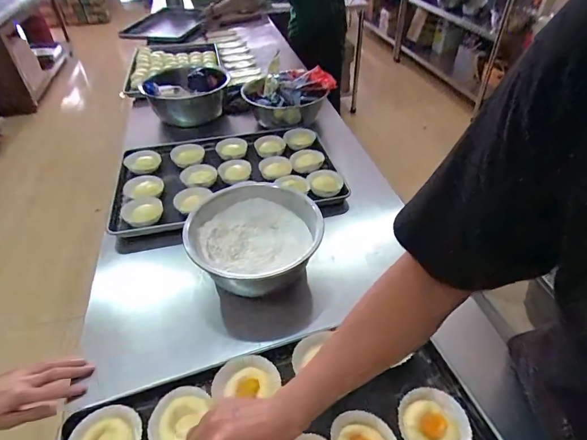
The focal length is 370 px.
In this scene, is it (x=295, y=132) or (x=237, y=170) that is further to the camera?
(x=295, y=132)

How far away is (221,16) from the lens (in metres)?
2.559

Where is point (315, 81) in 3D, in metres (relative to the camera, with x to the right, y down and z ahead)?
(0.075, -0.469, 1.264)

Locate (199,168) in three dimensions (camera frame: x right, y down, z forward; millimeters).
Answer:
(-274, -149, 1081)

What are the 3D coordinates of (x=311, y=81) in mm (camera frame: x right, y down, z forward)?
(61, -465, 1254)

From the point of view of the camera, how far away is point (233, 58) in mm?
1940

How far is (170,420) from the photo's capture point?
0.562 m

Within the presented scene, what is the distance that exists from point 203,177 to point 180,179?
63mm

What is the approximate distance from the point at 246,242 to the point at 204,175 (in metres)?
0.331

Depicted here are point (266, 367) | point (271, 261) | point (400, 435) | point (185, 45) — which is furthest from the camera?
point (185, 45)

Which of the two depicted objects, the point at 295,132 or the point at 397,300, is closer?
the point at 397,300

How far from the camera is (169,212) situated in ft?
2.976

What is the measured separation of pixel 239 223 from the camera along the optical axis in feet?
2.727

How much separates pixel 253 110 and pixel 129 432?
100.8cm

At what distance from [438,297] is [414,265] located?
0.049 meters

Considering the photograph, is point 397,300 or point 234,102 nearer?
point 397,300

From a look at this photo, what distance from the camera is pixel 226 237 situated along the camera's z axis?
0.804 metres

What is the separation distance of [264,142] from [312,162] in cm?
18.6

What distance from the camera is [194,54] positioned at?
2001 millimetres

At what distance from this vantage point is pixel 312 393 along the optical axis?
45.0 cm

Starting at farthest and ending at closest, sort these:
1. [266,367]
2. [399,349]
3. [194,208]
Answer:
1. [194,208]
2. [266,367]
3. [399,349]

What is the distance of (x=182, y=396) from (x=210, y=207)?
1.253 ft

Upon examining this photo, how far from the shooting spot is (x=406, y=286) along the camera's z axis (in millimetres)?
476
